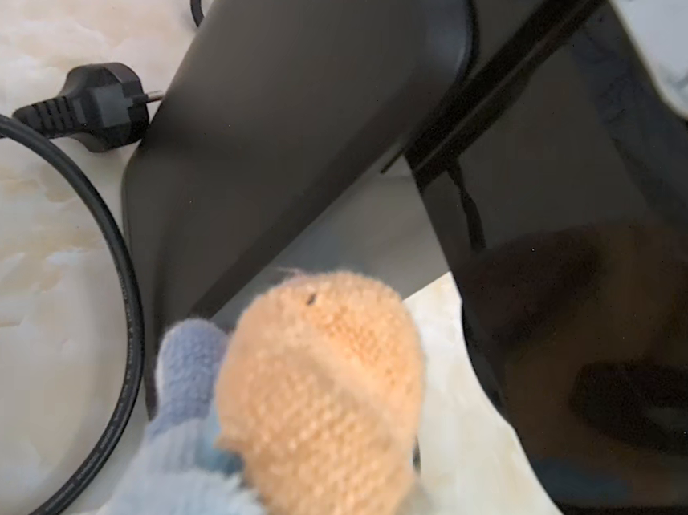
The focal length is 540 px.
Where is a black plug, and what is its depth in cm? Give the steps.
Position in the image: (95, 111)
Endpoints: (72, 137), (107, 63)
Span in pixels = √((107 − 72)² + (137 − 63)²) = 82 px
Real span ≈ 3.5 cm
Distance from the camera = focal length × real span / span in pixels = 540 × 3.5 / 82 = 23.0 cm
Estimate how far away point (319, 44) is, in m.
0.125
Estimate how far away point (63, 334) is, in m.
0.217
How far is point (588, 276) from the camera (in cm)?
9.3
